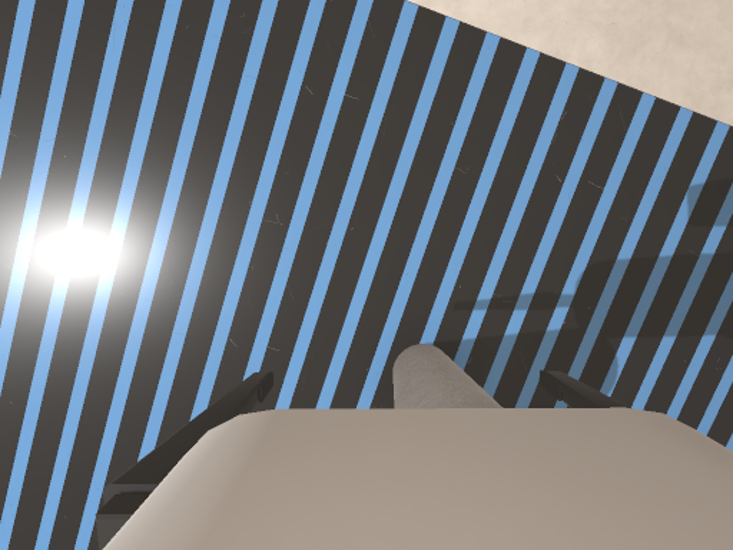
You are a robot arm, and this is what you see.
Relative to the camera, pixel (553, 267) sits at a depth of 25 cm.
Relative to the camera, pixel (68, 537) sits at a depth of 27 cm.
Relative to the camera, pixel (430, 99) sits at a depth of 23 cm.
